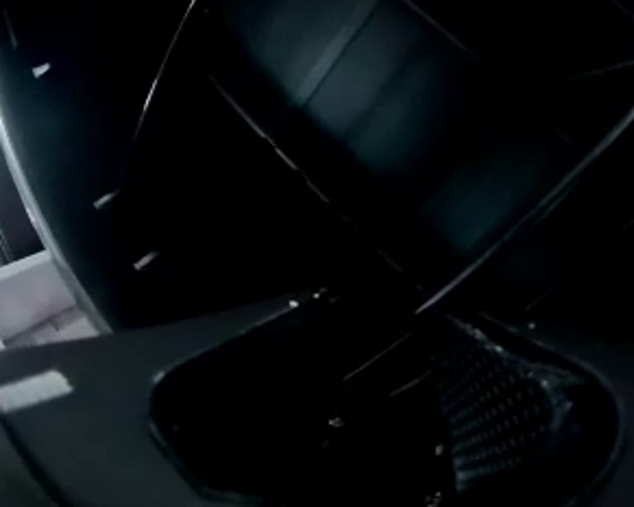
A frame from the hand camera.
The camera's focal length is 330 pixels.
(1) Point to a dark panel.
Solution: (391, 99)
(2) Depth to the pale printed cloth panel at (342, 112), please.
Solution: I don't see any pale printed cloth panel in this image.
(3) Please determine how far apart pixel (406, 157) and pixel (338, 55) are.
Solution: 16.0 centimeters
